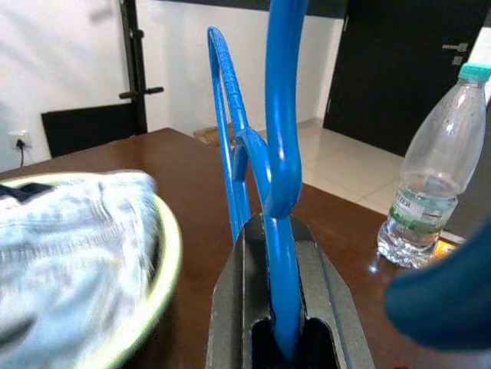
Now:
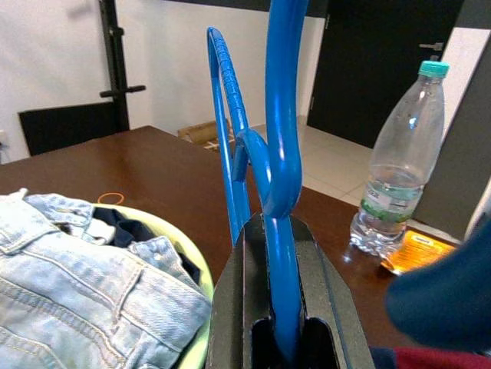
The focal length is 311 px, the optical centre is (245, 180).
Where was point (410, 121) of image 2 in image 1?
[448, 127]
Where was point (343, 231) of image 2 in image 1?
[369, 240]
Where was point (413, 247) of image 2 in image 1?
hidden
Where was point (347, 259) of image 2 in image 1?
[373, 269]
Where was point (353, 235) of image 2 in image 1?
[380, 244]
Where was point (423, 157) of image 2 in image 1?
[460, 166]
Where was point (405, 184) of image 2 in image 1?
[439, 194]
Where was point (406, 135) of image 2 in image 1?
[443, 142]
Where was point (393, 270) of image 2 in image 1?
hidden
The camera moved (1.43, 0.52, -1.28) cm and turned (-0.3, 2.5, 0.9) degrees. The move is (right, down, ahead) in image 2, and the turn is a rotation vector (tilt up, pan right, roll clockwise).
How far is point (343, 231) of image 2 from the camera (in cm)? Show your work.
Match in image 1: (369, 240)
Lens distortion: small
Corrected for the turn = (369, 240) rotated by (0.3, -2.5, -0.9) degrees = (354, 236)
Shift in x = 354 − 343 = 11 px
Pixels from centre = 354 − 245 = 109 px
Depth = (focal length × move right − pixels from centre × move ahead) / shift = (311 × 1.43 − 109 × (-1.28)) / 11 = (444.73 − (-139.52)) / 11 = 584.25 / 11 = 53.1 cm
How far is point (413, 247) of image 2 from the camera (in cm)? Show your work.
Match in image 1: hidden, so can't triangulate
Depth by eye ≈ 47.7 cm
